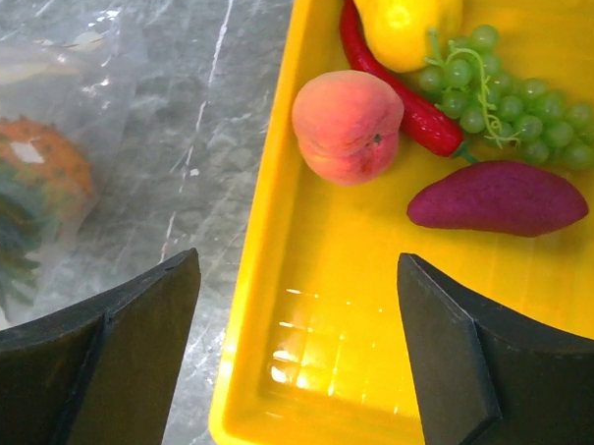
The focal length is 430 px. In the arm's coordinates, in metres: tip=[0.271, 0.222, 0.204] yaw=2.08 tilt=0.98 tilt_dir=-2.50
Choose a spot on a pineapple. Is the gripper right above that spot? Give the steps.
Pineapple: at (11, 181)
Going straight down, the gripper lands at: (356, 256)
Offset right in the picture ≈ -0.221 m
Offset up in the picture ≈ 0.050 m
Picture right, in the arm's axes = (cos(yaw), sin(yaw)) = (cos(2.08), sin(2.08)) = (-0.487, 0.873)
Picture up, in the arm's axes = (-sin(yaw), cos(yaw)) = (-0.873, -0.487)
Move = offset right * picture right + offset up * picture up = -0.221 * (-0.487, 0.873) + 0.050 * (-0.873, -0.487) = (0.064, -0.217) m
Goal = tip + move = (0.271, 0.222) + (0.064, -0.217) = (0.335, 0.005) m
Length of the move = sqrt(0.064^2 + (-0.217)^2) = 0.226 m
Lined up (within 0.02 m)? 0.226 >= 0.02, so no
